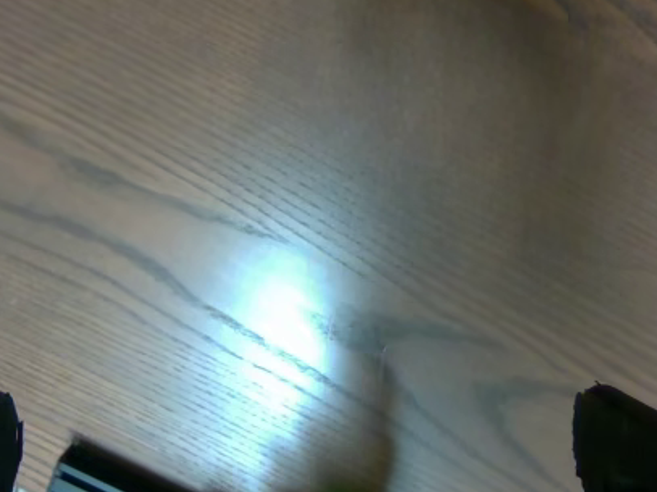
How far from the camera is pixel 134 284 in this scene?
1.102 feet

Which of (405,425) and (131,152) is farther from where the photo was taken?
(405,425)

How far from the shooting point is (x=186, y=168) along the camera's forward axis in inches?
12.37

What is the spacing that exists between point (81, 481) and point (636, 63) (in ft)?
1.414

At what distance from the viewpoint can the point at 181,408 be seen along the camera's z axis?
1.171 feet

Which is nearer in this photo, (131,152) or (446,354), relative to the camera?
(131,152)

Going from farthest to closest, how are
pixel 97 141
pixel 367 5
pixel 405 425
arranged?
pixel 405 425 → pixel 97 141 → pixel 367 5

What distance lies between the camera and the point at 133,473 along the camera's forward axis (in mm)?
370

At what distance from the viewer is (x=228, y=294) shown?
33.3cm

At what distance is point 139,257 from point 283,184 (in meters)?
0.105

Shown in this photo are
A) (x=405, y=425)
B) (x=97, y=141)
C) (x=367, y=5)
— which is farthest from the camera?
(x=405, y=425)

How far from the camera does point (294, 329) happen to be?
337 millimetres

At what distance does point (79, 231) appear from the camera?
329 millimetres

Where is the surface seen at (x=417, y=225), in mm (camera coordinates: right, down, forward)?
(53, -13, 314)

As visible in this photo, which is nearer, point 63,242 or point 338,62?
point 338,62

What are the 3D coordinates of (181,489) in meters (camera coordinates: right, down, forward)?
(-0.105, 0.174, 0.374)

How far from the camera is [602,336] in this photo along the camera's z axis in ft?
1.065

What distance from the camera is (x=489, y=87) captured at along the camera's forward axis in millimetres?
291

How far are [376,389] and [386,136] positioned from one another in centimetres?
16.2

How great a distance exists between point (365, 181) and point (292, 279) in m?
0.076

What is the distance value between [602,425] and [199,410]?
0.314 m

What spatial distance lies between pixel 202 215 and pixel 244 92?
7.8cm

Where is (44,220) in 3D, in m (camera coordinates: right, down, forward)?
(-0.182, -0.016, 0.329)
